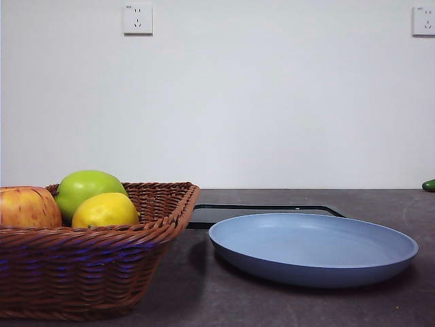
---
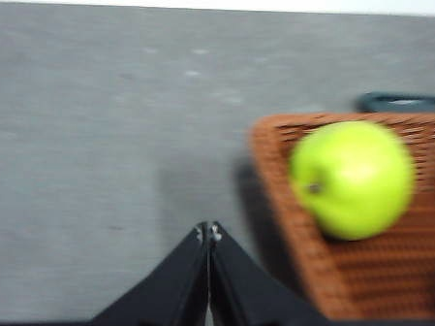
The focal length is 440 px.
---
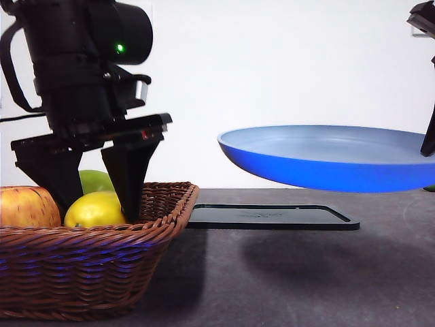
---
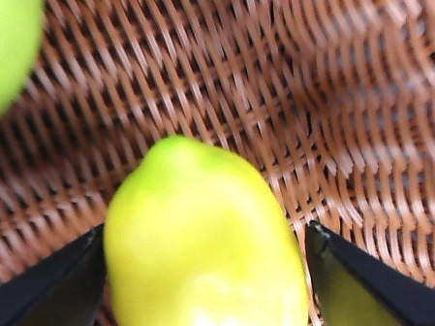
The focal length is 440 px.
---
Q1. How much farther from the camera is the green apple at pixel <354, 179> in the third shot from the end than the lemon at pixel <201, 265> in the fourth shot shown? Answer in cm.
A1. 13.7 centimeters

